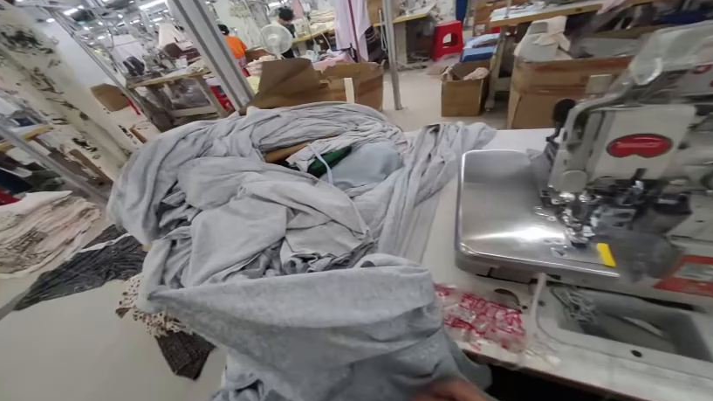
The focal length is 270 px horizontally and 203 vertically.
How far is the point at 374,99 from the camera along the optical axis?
2.036 meters

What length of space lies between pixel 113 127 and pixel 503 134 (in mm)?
783

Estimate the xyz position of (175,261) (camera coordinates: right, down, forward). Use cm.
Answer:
(-30.0, 13.4, 43.4)

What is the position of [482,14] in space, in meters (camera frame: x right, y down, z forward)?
(1.194, -2.334, 2.529)

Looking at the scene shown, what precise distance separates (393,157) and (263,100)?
38.0cm

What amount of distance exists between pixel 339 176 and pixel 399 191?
0.421 ft

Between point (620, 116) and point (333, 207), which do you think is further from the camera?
point (333, 207)

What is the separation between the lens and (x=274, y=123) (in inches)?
21.84

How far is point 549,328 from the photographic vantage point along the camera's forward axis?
0.337m

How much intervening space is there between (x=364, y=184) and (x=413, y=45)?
13.390 ft

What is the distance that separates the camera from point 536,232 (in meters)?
0.305

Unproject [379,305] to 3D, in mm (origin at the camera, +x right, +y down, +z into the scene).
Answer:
(20, 131, 286)

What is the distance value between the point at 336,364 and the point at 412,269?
152mm

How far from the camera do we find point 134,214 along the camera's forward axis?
1.485 feet

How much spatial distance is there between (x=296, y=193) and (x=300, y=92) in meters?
0.429

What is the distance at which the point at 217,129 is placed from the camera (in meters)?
0.535

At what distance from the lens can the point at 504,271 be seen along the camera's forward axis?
35.7 centimetres

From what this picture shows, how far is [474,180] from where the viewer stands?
1.247ft

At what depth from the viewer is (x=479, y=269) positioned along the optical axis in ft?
1.188
